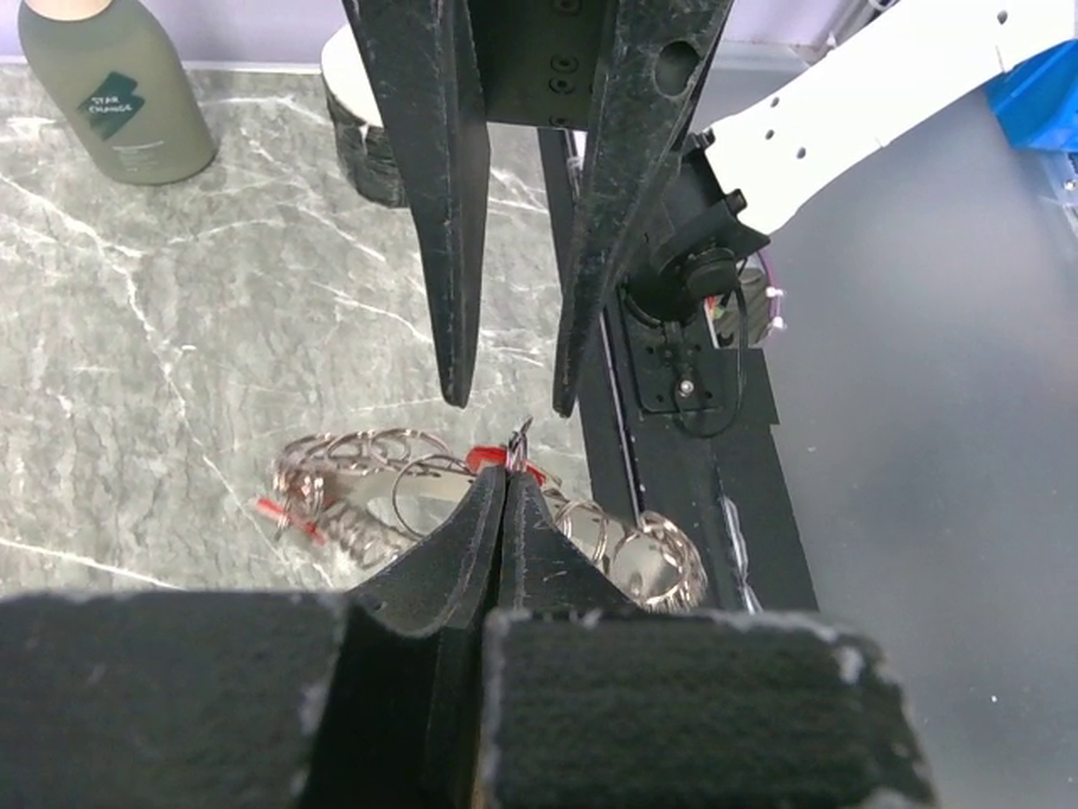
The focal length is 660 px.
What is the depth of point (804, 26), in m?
0.658
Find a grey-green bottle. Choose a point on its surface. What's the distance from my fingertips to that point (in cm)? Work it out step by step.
Where the fingertips would meet: pixel (510, 487), depth: about 14.9 cm
Grey-green bottle: pixel (127, 93), depth: about 42.5 cm
Forward = object depth - fingertip depth = 42.5 - 14.9 = 27.6 cm
Right of the fingertips: about -26.1 cm
Down from the fingertips: about -22.3 cm
Distance = sqrt(forward^2 + right^2 + down^2) = sqrt(27.6^2 + (-26.1)^2 + (-22.3)^2) = 44.0 cm
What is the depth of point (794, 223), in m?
0.593
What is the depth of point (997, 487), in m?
0.533
